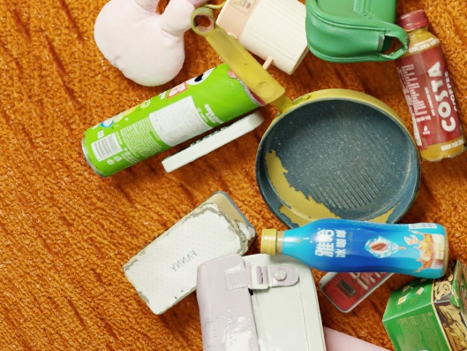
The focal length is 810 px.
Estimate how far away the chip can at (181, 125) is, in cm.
101.7
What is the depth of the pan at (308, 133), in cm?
94.0
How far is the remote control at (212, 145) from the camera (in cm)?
102.1
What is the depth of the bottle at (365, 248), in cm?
96.0
